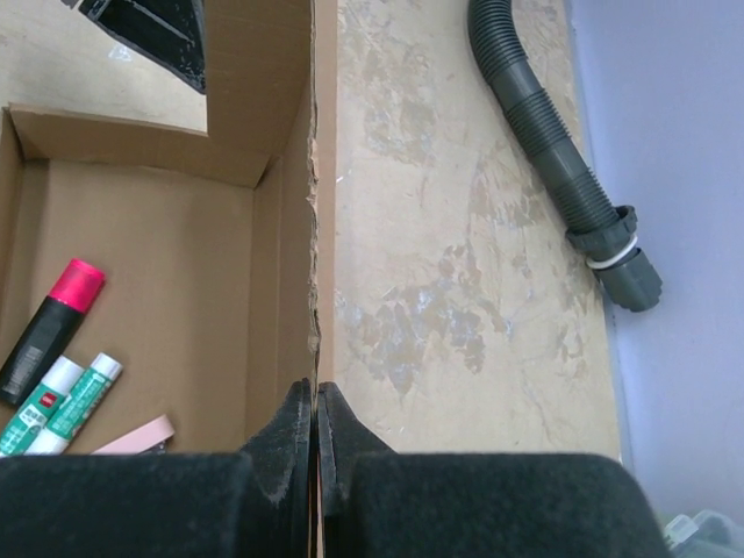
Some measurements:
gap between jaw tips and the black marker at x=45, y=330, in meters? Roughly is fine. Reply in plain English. Straight-line range from the fingertips to the black marker at x=45, y=330: 0.27 meters.
